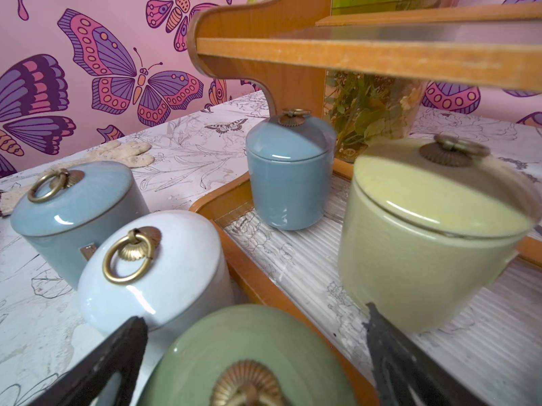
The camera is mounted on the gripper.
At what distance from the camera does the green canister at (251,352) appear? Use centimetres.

The camera is 8.1cm from the green canister at (251,352).

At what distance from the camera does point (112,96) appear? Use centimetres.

The camera is 48.0cm from point (112,96).

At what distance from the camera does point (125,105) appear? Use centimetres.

The camera is 50.2cm from point (125,105).

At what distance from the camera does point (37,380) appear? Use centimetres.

The camera is 14.6cm from point (37,380).

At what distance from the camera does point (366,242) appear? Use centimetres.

The camera is 13.6cm from point (366,242).

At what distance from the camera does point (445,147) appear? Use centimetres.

The camera is 12.2cm from point (445,147).

